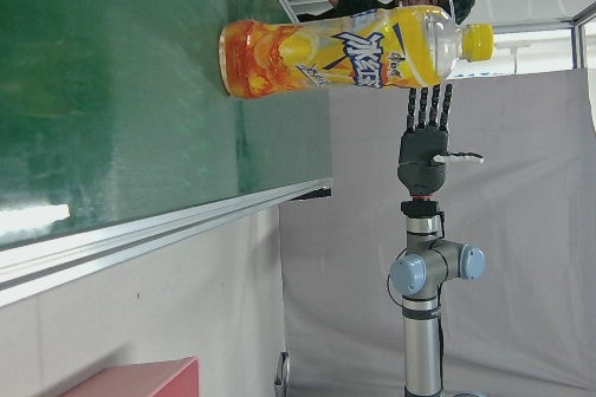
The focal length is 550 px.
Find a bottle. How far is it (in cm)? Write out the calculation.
Position in the image: (405, 46)
Endpoints: (354, 16), (358, 85)
Size in pixels = sqrt((358 - 354)^2 + (85 - 16)^2) = 69 px
Actual size: about 5.5 cm
Distance = focal length * actual size / size in pixels = 550 * 5.5 / 69 = 43.8 cm
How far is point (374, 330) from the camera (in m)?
1.618
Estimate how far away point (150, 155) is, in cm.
29.4
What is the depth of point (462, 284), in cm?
159.9
